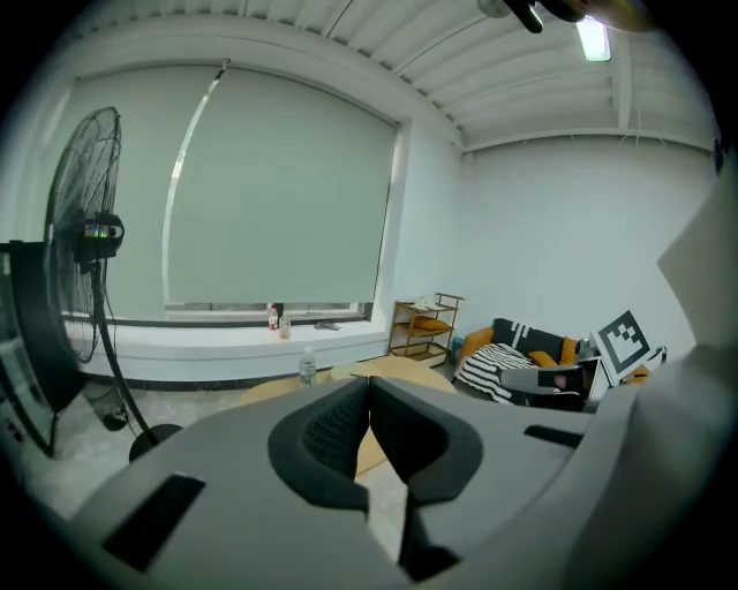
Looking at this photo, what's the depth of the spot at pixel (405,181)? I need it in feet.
Around 5.3 feet.
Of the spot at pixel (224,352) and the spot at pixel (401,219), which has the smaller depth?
The spot at pixel (224,352).
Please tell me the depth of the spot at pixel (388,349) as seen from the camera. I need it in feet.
Around 6.2 feet.
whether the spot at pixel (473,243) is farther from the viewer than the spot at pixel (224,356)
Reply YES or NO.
YES.
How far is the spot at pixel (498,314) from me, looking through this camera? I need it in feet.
Around 6.1 feet.
